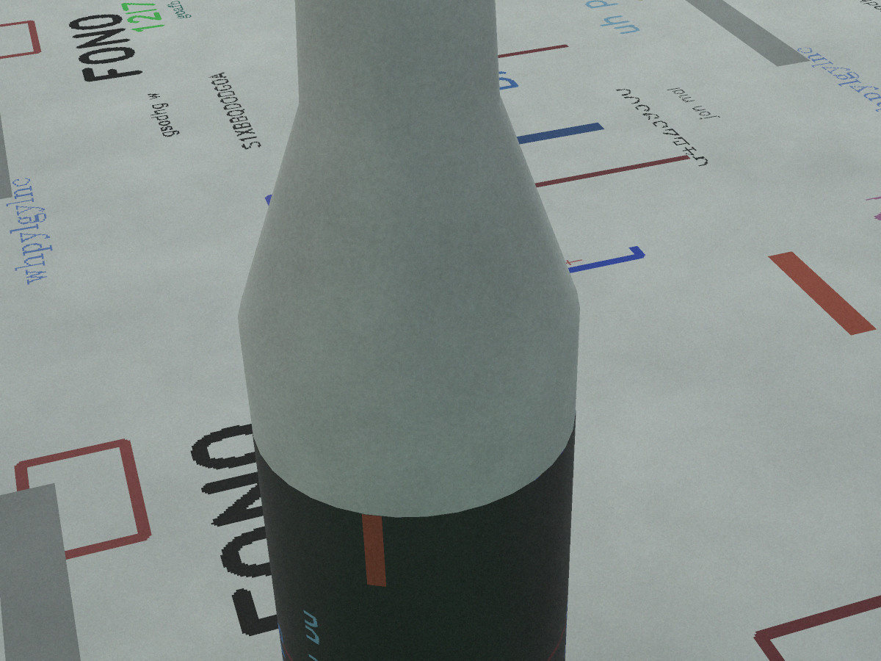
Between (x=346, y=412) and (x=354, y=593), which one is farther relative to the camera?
(x=354, y=593)

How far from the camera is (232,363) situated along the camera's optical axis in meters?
0.455

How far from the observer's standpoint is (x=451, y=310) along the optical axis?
205mm

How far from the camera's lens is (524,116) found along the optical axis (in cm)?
61.0

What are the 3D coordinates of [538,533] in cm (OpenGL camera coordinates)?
(1.8, -3.6, -23.6)

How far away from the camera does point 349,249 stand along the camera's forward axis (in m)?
0.203

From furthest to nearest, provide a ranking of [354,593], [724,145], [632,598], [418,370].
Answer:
1. [724,145]
2. [632,598]
3. [354,593]
4. [418,370]

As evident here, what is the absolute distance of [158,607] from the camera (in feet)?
1.188

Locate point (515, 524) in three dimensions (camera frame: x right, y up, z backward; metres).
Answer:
(0.013, -0.034, -0.230)

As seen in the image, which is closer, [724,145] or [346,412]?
[346,412]

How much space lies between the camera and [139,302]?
1.600ft

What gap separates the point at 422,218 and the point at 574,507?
0.679 feet

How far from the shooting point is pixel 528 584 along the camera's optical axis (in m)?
0.241

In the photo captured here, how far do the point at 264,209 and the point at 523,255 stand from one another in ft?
1.133

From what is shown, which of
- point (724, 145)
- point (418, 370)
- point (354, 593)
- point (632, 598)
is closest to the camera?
point (418, 370)

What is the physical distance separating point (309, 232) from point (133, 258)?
324mm

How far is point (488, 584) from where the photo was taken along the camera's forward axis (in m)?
0.234

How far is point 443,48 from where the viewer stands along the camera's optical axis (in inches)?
7.53

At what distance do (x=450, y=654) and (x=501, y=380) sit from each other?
0.196ft

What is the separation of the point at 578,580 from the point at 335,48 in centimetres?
21.3

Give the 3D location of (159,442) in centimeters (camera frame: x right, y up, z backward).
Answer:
(-8.9, -3.6, -42.1)

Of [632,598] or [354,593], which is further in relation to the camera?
[632,598]

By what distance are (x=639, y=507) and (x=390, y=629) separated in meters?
0.168
